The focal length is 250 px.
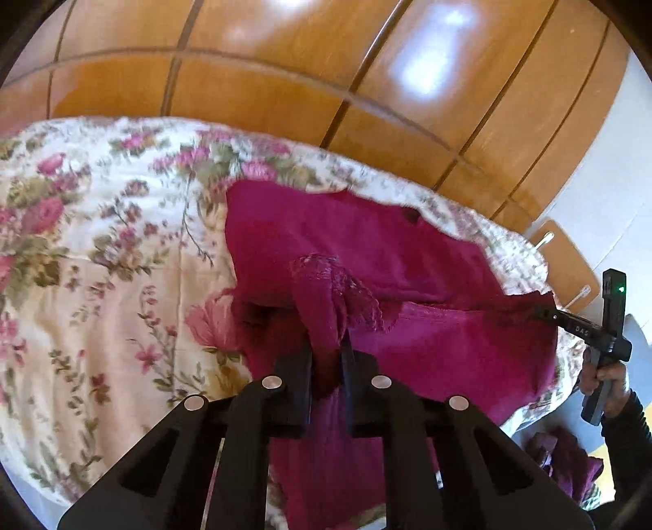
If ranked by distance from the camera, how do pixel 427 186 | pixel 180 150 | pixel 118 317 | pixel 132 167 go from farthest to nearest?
pixel 427 186
pixel 180 150
pixel 132 167
pixel 118 317

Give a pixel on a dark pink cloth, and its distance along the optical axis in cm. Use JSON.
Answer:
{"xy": [326, 237], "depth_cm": 24.8}

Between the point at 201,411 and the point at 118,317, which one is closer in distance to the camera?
the point at 201,411

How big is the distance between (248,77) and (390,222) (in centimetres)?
41.5

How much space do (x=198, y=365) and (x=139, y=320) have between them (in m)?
0.053

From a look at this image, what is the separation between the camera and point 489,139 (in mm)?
577

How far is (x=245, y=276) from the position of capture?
0.181 m

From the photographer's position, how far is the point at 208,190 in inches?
10.30

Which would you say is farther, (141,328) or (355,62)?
(355,62)

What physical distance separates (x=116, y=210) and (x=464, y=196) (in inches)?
36.46

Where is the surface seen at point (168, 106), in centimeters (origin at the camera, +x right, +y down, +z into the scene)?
(-33.7, -35.6, 37.1)

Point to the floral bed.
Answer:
(102, 245)

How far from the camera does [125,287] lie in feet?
0.474

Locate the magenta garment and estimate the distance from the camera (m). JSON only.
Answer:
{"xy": [367, 245], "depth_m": 0.271}

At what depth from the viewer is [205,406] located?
0.064 meters

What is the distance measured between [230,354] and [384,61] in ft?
1.975

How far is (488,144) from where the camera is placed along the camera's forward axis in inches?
23.25

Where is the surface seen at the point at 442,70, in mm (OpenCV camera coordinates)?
(283, -487, 410)

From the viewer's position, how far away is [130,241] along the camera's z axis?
173 mm

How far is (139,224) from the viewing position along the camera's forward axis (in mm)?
189
